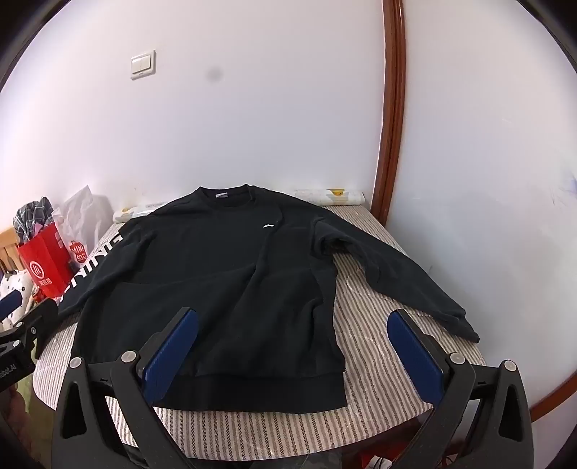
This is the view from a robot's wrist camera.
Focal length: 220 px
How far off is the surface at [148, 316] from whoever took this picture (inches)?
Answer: 13 inches
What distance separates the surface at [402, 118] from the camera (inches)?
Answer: 25 inches
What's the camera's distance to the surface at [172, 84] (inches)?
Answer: 20 inches
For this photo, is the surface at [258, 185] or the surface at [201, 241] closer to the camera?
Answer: the surface at [201, 241]
